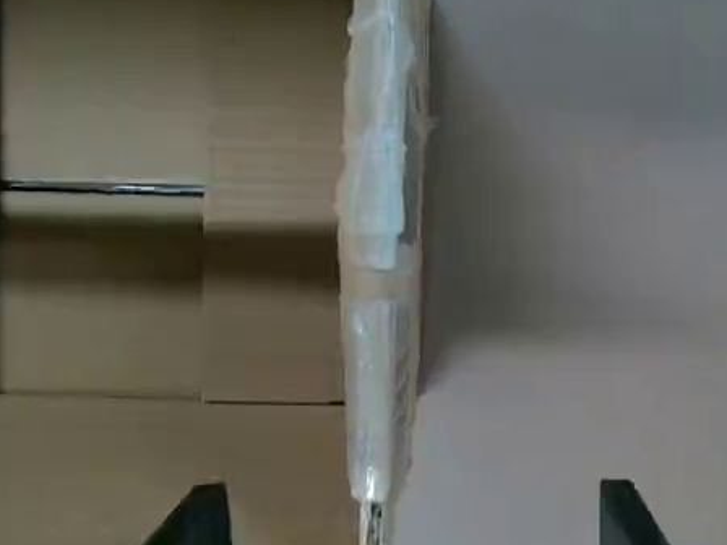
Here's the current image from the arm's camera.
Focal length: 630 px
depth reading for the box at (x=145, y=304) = 13.3 inches
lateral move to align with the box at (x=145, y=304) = Left by 6.3 inches
